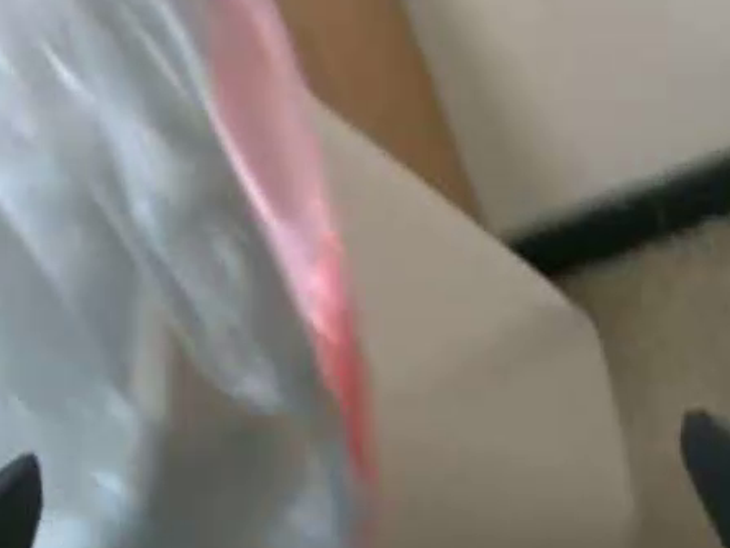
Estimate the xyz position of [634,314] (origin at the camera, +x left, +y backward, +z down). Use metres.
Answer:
(-0.243, -0.752, 0.029)

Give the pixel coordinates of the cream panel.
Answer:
(497, 440)

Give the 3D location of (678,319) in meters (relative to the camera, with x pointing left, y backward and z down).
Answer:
(-0.273, -0.725, 0.031)

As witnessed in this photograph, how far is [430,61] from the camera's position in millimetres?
724

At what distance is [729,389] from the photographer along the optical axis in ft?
2.182

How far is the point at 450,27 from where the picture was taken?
0.705 meters

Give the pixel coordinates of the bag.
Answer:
(87, 325)

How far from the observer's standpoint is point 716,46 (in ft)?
2.264

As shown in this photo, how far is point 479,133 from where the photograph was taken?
29.72 inches

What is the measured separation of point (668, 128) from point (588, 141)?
6.7cm

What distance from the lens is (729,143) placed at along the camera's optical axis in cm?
73.1

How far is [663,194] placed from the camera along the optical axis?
76.0 centimetres

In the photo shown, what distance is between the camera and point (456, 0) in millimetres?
693
